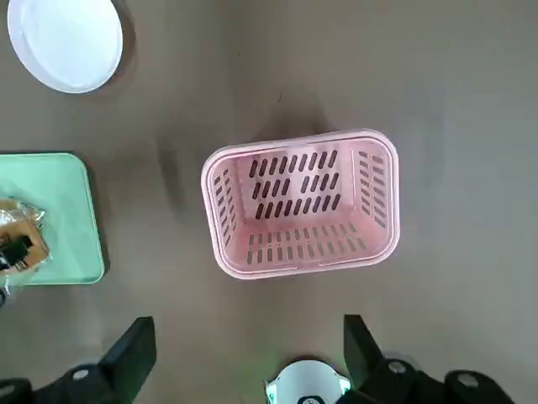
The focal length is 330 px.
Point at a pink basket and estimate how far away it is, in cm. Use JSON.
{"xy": [303, 205], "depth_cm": 61.9}
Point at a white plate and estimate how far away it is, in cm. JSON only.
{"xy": [68, 41], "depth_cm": 54.4}
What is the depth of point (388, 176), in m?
0.460
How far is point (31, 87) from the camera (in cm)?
56.8
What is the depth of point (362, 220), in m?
0.578
